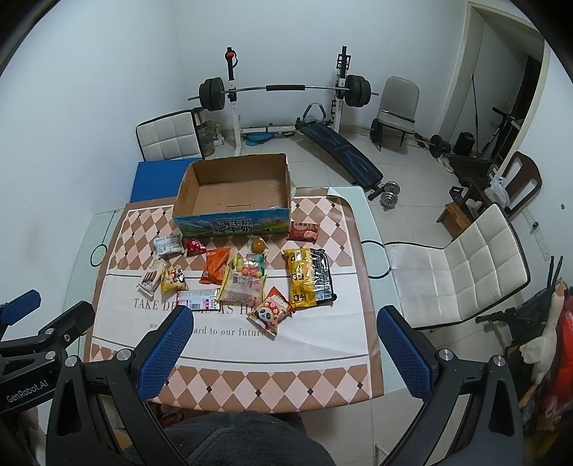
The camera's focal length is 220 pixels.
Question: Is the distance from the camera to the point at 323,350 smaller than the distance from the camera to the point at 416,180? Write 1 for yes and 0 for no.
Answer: 1

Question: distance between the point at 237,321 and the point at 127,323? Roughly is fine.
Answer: 322 mm

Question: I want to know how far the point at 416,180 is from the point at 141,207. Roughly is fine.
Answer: 2241 mm

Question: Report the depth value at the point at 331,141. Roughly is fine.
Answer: 1853 mm

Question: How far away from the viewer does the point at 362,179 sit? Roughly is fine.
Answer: 1684 mm

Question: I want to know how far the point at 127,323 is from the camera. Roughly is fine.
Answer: 468 mm

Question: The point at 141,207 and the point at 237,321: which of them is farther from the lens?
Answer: the point at 141,207

